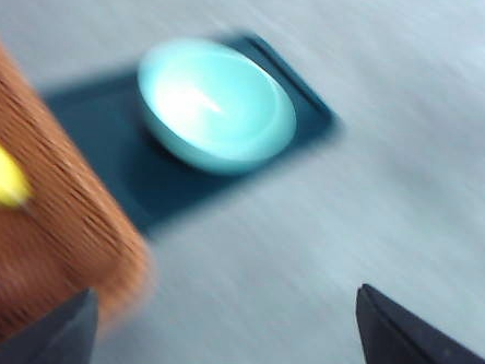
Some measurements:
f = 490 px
(1) Tell the distance of the fingers tips to the black tray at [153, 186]. No need to be exact.
Solution: 292 millimetres
